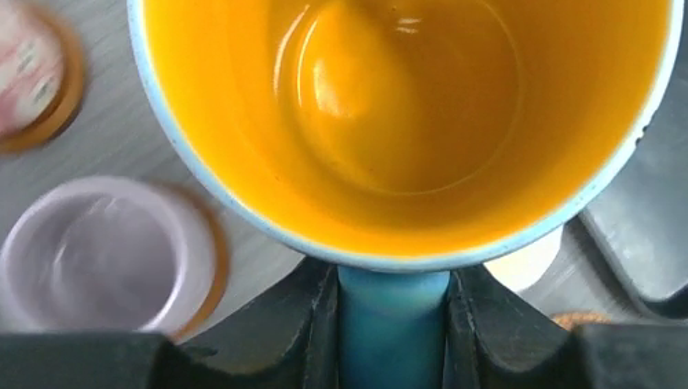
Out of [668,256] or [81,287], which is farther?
[668,256]

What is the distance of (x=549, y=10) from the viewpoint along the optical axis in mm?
114

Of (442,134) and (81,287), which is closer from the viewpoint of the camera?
(442,134)

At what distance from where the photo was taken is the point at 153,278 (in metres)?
0.41

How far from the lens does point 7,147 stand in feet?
1.35

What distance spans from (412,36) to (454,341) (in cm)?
7.9

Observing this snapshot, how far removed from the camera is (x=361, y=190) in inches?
5.39

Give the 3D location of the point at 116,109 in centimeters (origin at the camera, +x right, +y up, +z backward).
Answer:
(-15.8, 6.0, -42.9)

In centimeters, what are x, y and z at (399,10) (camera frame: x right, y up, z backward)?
(1.3, 4.4, -13.9)

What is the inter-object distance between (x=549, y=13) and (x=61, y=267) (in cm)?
35.6

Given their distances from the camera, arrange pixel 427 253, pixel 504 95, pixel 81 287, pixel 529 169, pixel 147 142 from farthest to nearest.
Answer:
pixel 147 142 → pixel 81 287 → pixel 504 95 → pixel 529 169 → pixel 427 253

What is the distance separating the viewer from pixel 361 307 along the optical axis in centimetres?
10.4

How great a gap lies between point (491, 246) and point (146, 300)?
363 millimetres

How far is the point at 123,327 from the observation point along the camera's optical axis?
1.298ft

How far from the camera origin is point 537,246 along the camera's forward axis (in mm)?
422

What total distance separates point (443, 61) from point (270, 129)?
0.151 ft

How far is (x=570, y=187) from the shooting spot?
85 mm

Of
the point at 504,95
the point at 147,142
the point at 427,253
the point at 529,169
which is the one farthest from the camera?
the point at 147,142

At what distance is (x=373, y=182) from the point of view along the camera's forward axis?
14.1cm

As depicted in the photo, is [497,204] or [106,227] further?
[106,227]

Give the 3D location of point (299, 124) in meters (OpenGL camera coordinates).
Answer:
(-0.010, 0.016, -0.137)

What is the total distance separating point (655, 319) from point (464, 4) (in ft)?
1.20

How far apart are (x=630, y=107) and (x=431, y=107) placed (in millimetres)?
62
